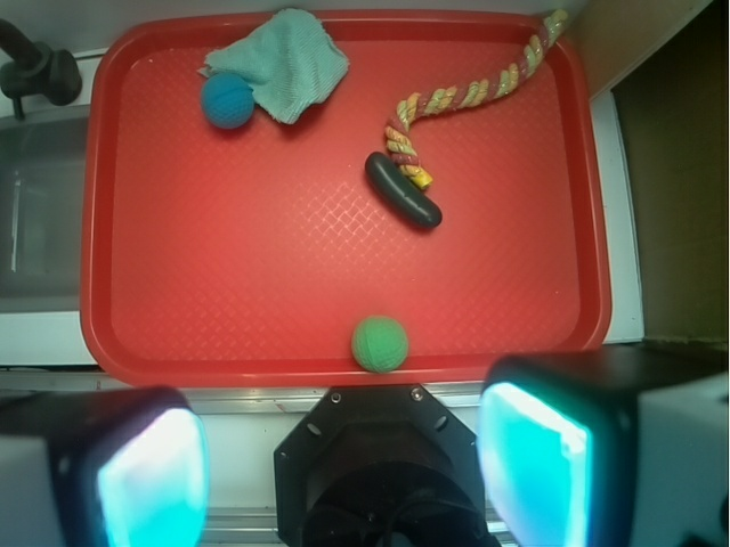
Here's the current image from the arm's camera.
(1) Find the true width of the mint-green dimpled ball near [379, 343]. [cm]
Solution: 4
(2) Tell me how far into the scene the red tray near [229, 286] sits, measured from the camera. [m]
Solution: 0.29
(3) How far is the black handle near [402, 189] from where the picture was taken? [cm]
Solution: 27
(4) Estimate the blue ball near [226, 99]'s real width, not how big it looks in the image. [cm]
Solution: 4
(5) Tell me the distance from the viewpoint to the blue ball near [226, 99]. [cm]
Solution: 26
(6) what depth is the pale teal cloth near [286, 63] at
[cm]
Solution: 28
